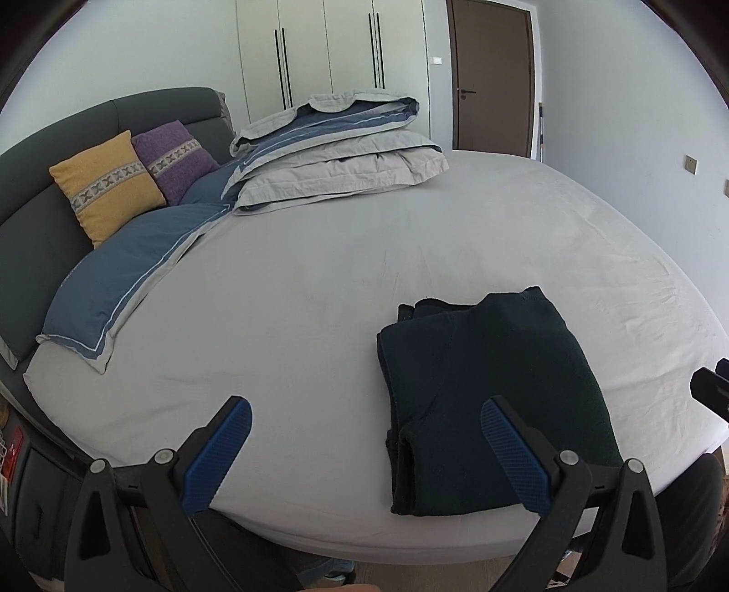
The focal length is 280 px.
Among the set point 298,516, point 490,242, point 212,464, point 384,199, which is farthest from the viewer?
point 384,199

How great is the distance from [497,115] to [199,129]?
2.736 m

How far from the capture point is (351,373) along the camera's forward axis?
0.333 meters

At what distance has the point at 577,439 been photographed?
7.16 inches

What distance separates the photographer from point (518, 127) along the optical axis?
2.150 meters

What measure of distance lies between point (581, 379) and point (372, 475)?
0.239m

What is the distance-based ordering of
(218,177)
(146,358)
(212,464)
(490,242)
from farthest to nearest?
(218,177), (490,242), (146,358), (212,464)

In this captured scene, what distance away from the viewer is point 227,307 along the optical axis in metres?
0.460

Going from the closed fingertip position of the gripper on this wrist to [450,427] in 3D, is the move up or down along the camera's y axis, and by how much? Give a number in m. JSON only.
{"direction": "down", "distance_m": 0.080}

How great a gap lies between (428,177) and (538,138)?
255.7 cm

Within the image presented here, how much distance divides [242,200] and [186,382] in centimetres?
70.0

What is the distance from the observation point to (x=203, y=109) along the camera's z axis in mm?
1269

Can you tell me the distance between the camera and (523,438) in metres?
0.077

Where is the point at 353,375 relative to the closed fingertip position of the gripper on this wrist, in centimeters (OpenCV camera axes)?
(-1.3, 4.4, 20.1)

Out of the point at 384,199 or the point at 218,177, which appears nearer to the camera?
the point at 384,199

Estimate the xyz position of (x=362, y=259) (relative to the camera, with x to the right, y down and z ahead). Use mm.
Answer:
(-4, -99, 531)

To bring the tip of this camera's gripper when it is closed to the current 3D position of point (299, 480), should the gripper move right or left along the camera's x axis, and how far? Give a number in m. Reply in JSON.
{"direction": "left", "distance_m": 0.065}

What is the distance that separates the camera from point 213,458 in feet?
0.244

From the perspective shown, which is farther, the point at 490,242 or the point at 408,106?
the point at 408,106

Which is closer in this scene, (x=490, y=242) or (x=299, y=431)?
(x=299, y=431)

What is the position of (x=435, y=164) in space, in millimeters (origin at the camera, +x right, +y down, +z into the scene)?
(226, -463, 776)

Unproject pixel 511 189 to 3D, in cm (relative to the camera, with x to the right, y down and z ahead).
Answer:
(53.1, -43.9, 83.5)

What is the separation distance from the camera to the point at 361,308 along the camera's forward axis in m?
0.426

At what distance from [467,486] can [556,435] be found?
0.315 ft

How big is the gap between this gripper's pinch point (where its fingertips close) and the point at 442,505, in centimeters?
16.0

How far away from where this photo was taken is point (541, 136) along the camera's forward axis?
2.084 meters

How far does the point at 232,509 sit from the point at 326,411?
16.0 cm
